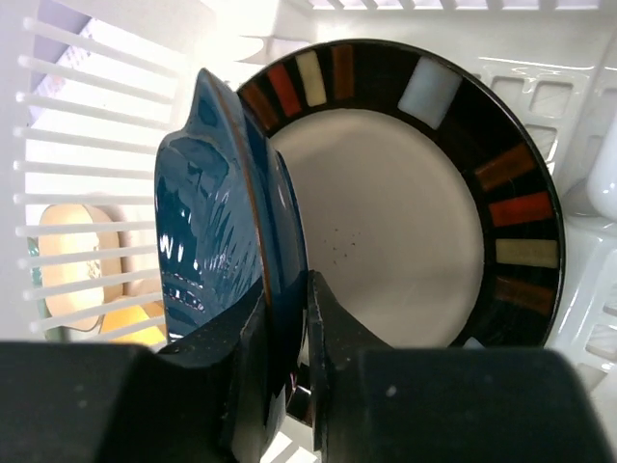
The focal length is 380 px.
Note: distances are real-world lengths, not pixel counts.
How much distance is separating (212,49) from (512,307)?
27.6 centimetres

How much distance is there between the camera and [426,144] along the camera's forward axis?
19.3cm

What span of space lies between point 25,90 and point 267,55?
15.8 centimetres

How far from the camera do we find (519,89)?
191mm

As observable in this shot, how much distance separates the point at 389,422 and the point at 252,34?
0.846 ft

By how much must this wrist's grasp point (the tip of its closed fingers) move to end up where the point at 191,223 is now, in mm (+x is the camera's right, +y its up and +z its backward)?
(-55, 24, -48)

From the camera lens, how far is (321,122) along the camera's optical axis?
0.718ft

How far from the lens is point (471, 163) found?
0.178 m

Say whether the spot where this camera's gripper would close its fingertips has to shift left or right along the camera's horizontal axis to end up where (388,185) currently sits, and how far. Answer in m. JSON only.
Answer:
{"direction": "right", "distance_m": 0.050}

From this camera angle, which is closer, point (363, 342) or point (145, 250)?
point (363, 342)

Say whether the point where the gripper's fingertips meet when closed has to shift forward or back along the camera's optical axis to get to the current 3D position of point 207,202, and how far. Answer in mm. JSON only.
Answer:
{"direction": "forward", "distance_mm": 36}

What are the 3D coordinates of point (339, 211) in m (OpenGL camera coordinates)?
(0.019, 0.015, -0.227)

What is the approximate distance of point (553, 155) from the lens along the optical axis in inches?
7.24

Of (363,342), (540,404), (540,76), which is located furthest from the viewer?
(540,76)

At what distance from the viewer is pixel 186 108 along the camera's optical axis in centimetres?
31.8

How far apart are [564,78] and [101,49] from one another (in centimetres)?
28.1

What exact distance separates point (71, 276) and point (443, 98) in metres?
0.289

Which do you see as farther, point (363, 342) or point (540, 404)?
point (363, 342)

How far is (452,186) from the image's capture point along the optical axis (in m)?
0.189

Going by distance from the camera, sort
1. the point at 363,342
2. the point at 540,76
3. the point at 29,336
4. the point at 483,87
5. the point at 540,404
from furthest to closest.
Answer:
the point at 29,336, the point at 540,76, the point at 483,87, the point at 363,342, the point at 540,404

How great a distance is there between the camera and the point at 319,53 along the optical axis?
197mm

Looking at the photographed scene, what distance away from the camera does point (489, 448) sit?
2.9 centimetres

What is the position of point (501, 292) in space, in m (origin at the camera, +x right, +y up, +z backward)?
(0.091, -0.026, -0.177)

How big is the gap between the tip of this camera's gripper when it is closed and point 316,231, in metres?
0.089

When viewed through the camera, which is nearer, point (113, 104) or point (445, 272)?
point (445, 272)

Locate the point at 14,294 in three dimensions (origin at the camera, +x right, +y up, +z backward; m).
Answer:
(-0.196, -0.038, -0.248)

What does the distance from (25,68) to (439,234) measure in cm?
27.0
